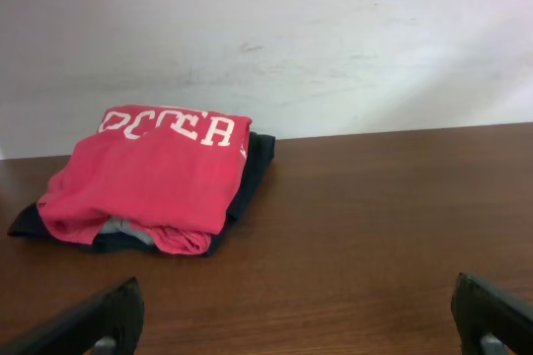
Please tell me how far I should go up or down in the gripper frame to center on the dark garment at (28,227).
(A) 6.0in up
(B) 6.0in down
B
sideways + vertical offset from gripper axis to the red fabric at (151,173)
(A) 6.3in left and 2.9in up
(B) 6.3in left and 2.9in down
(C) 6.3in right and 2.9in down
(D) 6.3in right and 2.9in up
B
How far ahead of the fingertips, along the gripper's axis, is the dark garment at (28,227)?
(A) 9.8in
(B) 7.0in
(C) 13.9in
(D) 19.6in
A
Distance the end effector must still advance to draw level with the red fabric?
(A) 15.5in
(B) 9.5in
B
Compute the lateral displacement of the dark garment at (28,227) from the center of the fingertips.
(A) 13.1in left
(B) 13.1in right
A
